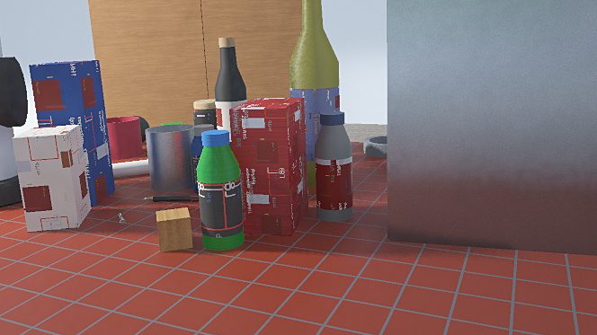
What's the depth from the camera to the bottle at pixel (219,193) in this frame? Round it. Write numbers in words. twenty-two inches
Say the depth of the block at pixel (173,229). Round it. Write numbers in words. twenty-two inches
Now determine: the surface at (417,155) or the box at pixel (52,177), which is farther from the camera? the box at pixel (52,177)
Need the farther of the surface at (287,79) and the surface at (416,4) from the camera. the surface at (287,79)
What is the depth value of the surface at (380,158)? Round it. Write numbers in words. thirty-seven inches
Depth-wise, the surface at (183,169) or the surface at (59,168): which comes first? the surface at (59,168)
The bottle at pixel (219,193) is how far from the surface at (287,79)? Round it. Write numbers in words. fifty-six inches
